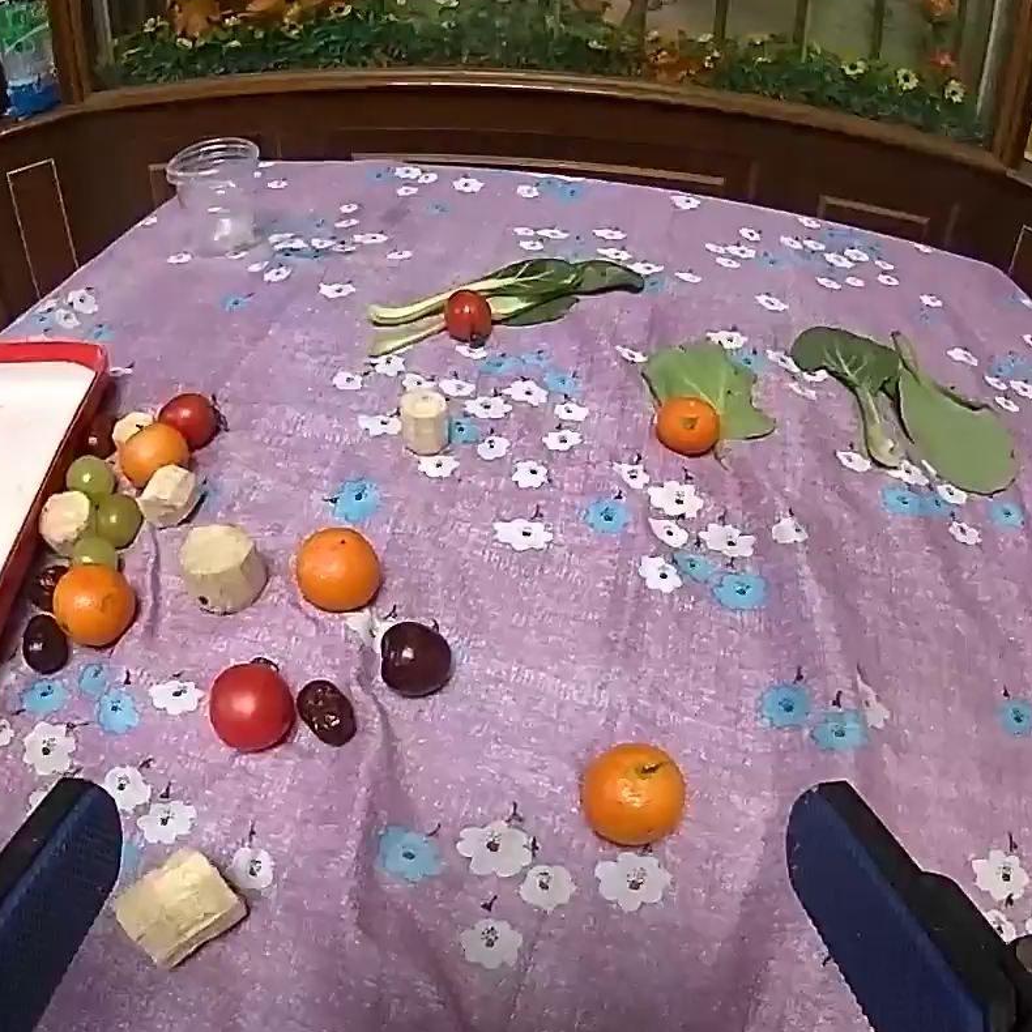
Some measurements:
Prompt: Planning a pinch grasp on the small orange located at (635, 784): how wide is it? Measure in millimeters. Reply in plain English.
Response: The real-world width of the small orange located at (635, 784) is close to 35 millimeters.

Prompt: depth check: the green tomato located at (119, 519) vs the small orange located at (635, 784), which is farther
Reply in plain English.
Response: Between the green tomato located at (119, 519) and the small orange located at (635, 784), the more distant from the lens is the green tomato.

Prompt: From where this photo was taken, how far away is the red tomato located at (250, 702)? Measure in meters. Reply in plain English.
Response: In camera coordinates, the red tomato located at (250, 702) has a depth of 0.284 meters.

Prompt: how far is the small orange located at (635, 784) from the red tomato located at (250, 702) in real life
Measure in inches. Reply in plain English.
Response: The distance from the red tomato located at (250, 702) to the small orange located at (635, 784) is 5.5 inches.

